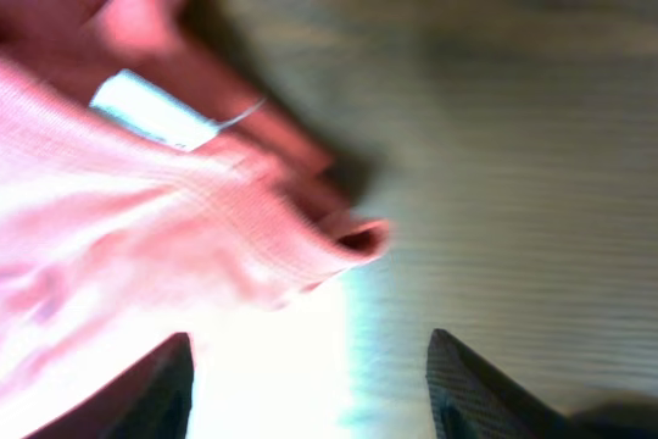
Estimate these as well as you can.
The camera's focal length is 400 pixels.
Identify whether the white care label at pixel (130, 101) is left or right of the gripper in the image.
It's left for the white care label at pixel (130, 101).
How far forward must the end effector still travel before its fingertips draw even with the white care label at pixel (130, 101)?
78 mm ahead.
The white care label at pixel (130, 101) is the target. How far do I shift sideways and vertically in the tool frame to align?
To center the white care label at pixel (130, 101) on the tool axis, the gripper moves 66 mm left and 50 mm up.
